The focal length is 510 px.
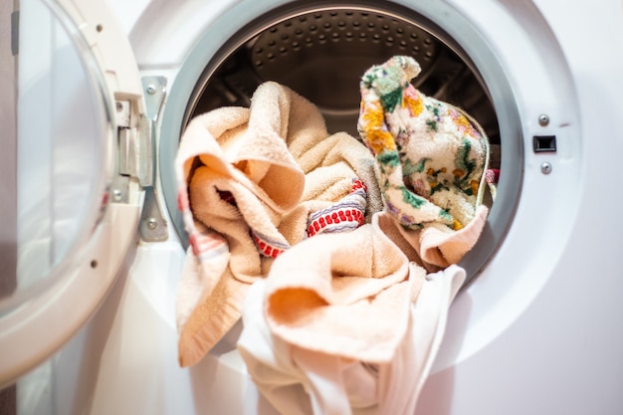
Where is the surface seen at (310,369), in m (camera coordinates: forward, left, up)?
(0.49, 0.00, -0.15)

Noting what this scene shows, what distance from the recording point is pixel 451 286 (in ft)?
1.87

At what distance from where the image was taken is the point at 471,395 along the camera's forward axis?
1.87 feet

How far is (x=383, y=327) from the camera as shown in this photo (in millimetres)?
496

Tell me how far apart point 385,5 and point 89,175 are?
41 centimetres

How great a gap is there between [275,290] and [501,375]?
28 cm

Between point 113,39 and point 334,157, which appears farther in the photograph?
point 334,157

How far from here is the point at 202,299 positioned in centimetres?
53

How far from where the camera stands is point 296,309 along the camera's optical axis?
0.51 meters

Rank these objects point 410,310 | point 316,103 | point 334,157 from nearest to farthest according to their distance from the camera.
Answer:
1. point 410,310
2. point 334,157
3. point 316,103

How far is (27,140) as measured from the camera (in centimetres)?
62

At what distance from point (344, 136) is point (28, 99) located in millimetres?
412

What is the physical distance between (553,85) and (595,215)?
16 cm

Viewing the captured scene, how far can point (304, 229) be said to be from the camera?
0.67 metres

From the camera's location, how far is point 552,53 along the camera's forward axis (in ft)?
1.97

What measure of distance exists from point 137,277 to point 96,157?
0.15 metres

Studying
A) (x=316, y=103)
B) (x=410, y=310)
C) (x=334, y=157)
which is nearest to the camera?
(x=410, y=310)

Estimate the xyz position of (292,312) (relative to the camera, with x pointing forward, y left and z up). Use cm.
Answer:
(51, 2, -10)

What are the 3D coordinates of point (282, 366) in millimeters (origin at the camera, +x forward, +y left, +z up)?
(513, 29, -159)

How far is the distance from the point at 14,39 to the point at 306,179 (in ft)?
1.34

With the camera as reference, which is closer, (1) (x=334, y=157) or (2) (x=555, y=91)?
(2) (x=555, y=91)

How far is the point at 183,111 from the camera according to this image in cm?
62

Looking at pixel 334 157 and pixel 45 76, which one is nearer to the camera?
pixel 45 76
